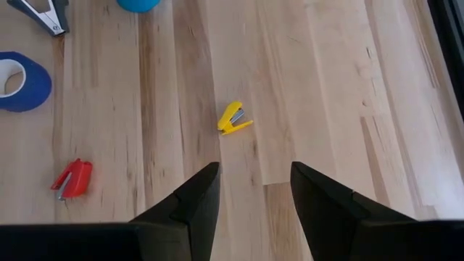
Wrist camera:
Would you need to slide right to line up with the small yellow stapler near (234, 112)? nope
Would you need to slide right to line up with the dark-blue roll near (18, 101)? nope
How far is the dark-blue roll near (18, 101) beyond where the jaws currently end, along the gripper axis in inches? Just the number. 5.8
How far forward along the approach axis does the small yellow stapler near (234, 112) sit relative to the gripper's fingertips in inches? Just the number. 6.4
